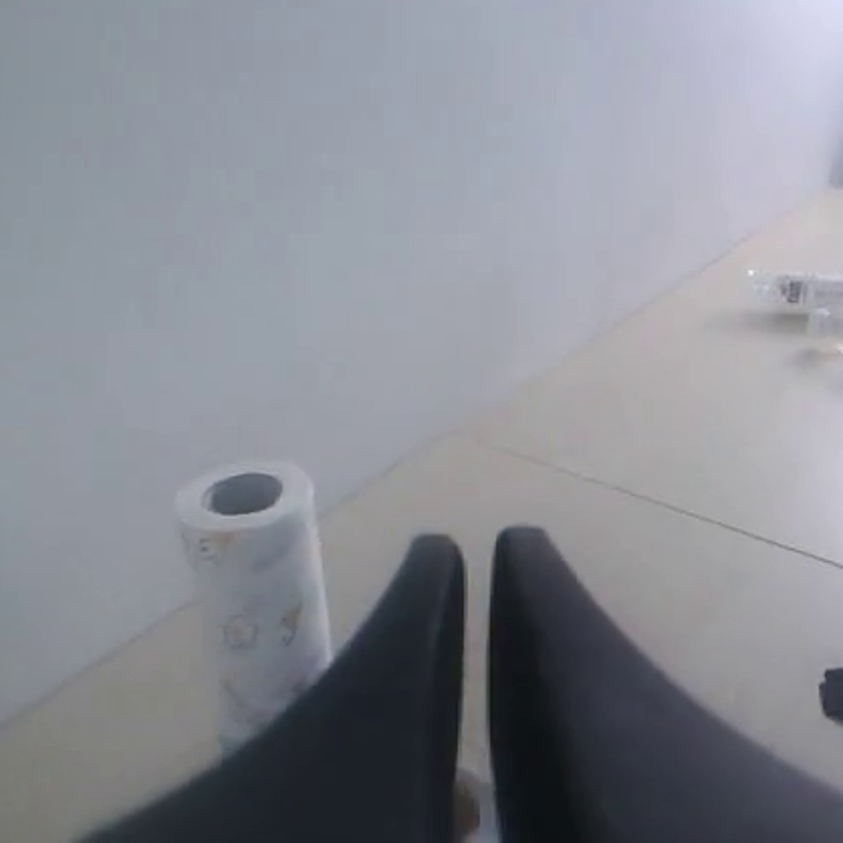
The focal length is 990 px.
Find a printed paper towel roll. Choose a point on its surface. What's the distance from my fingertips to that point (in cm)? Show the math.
Where the fingertips would meet: at (489, 647), depth ≈ 12.0 cm
Printed paper towel roll: at (249, 527), depth ≈ 57.2 cm
Forward = object depth − fingertip depth = 57.2 − 12.0 = 45.2 cm
Right of the fingertips ≈ -13.2 cm
Down from the fingertips ≈ 5.1 cm
Straight-line distance = √(forward² + right² + down²) = √(45.2² + (-13.2)² + 5.1²) = 47.4 cm
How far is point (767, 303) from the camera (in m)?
1.404
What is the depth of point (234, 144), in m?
0.780
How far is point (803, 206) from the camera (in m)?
1.824
